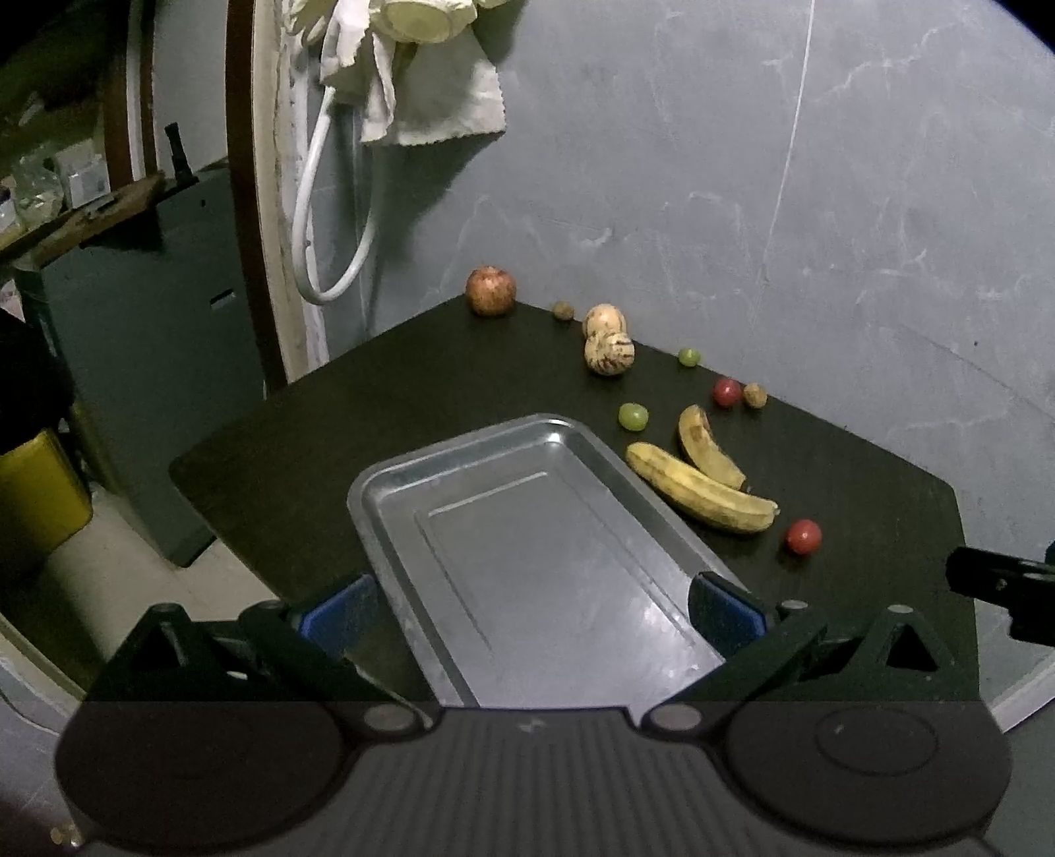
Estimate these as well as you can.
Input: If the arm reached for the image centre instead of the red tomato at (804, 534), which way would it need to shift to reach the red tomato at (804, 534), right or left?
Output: Right.
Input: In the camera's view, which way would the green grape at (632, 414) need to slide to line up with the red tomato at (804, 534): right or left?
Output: Right.
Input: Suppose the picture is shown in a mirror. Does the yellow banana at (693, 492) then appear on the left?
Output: Yes.
